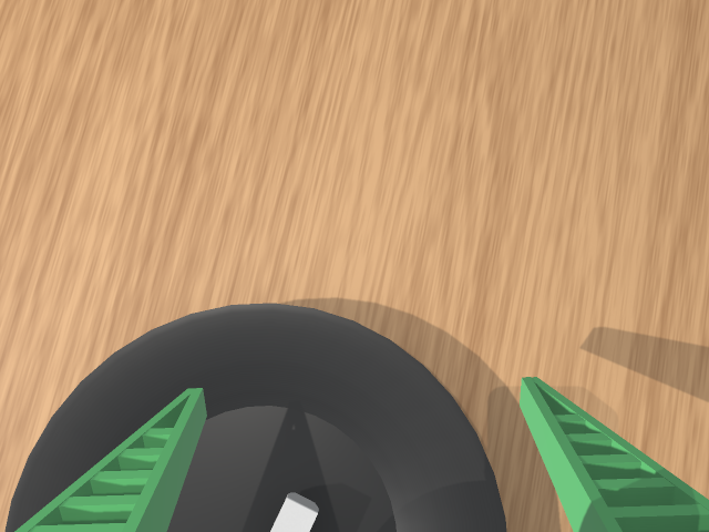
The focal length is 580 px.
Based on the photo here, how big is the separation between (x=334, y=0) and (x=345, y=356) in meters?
0.158

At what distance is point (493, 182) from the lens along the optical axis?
0.247 m

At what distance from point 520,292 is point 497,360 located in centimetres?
3.0

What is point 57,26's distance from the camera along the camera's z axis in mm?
254

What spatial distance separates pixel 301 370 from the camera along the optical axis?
0.223 m

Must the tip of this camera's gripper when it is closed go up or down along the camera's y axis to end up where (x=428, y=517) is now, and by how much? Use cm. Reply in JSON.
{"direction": "down", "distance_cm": 6.1}

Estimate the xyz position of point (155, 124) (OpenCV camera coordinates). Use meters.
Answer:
(-0.085, -0.060, 0.248)

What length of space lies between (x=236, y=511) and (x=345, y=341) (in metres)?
0.077

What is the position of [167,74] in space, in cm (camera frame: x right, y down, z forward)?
(-8.1, -8.3, 25.2)

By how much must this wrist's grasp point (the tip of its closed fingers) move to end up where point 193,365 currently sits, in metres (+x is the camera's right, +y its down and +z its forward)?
(-0.063, 0.005, 0.076)

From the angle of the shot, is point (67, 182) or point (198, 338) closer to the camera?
point (198, 338)

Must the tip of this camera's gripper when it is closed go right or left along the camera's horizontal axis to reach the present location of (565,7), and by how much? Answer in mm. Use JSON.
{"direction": "right", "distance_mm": 93}

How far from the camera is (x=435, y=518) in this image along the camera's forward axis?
0.707 ft

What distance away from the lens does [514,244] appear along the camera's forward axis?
24.3 centimetres

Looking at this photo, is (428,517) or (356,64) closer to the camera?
(428,517)

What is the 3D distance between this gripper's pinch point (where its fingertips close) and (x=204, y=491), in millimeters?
111

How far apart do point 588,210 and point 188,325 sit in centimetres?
17.1

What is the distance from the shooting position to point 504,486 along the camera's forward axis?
0.228 metres

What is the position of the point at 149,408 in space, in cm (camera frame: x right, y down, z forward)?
(-7.8, 5.4, 21.9)

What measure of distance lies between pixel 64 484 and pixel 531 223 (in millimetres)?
208

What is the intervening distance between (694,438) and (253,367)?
17.8 centimetres

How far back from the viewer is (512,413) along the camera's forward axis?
0.762 ft

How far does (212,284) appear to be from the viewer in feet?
0.780

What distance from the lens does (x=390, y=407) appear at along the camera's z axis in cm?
22.0
